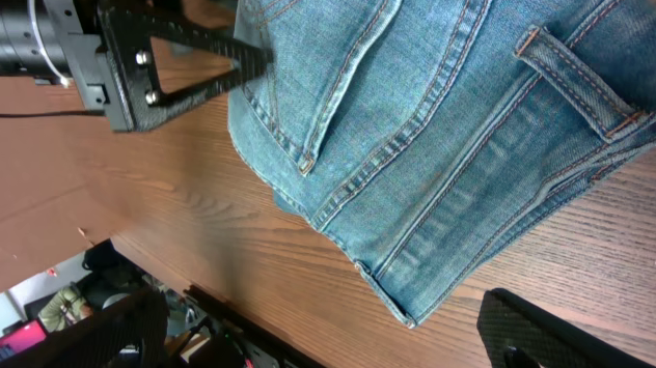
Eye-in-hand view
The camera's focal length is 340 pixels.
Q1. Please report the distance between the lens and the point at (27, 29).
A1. Maybe 0.175 metres.

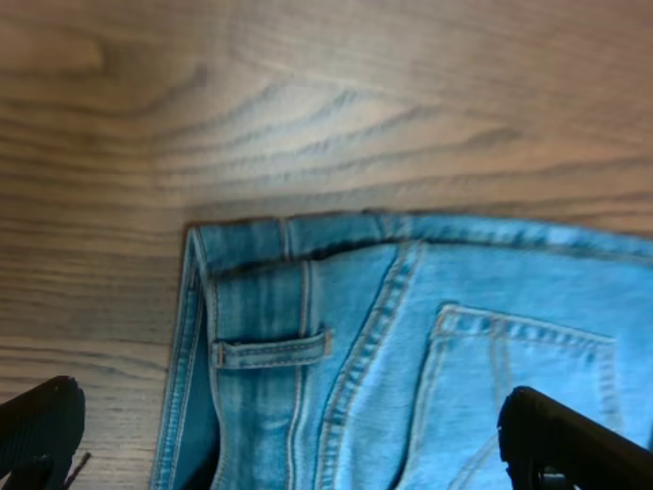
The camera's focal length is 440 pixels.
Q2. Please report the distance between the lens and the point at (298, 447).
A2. Maybe 0.187 metres.

